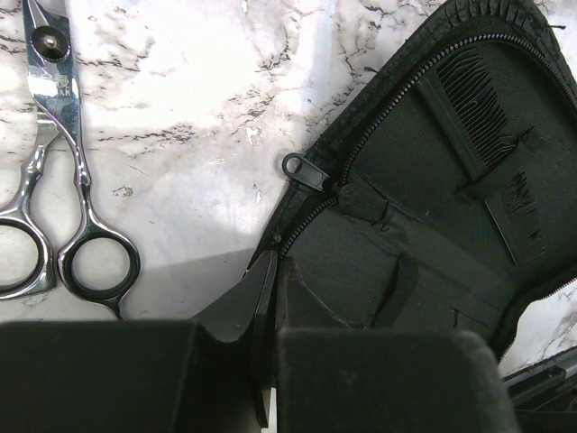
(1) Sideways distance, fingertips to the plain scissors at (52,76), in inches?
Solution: Maybe 2.4 inches left.
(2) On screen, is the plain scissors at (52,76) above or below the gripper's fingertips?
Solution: The plain scissors at (52,76) appears above the gripper's fingertips in the image.
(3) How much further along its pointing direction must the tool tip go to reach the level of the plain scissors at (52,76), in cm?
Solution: Around 1.4 centimeters forward.
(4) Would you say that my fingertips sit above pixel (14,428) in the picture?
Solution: Yes.
